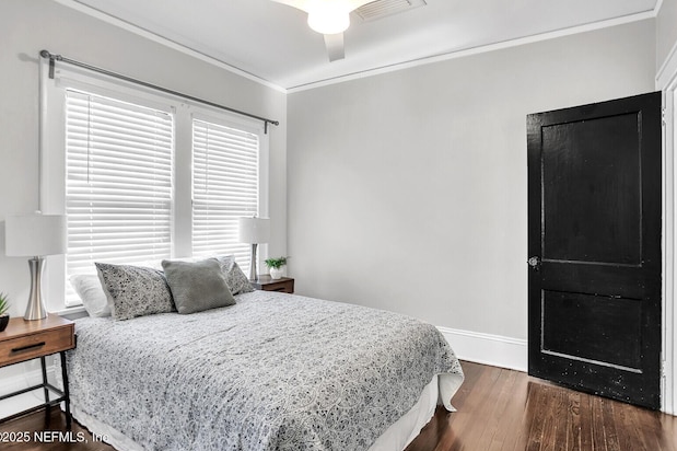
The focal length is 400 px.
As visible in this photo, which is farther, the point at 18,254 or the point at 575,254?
the point at 575,254

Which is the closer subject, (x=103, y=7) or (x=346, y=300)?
(x=103, y=7)

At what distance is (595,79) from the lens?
3.16m

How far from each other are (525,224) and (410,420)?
6.55ft

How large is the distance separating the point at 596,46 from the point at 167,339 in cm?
372

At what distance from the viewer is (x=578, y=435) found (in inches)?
95.4

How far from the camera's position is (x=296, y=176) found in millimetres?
4797

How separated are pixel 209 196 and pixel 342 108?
172 centimetres

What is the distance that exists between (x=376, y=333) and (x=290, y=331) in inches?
20.0

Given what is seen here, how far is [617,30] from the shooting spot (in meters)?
3.07

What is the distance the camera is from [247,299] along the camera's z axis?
3.30m

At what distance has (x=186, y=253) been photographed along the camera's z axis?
12.2 feet

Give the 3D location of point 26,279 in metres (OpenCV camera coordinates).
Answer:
(-2.11, 0.37, 2.72)

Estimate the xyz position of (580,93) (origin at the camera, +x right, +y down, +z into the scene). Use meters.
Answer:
(1.94, -1.06, 3.22)

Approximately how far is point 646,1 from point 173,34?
3.65 metres

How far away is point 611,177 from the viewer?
2.89m

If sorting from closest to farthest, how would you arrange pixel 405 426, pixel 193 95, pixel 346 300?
pixel 405 426, pixel 193 95, pixel 346 300

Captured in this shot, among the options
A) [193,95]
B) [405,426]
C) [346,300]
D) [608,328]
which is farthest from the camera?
[346,300]

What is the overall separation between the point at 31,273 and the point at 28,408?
94 centimetres

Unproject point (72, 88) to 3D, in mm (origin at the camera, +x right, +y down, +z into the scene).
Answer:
(-1920, -992, 2906)

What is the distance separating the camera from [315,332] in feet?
7.72

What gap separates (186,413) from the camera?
1791 mm

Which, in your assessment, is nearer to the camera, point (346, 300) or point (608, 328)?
point (608, 328)
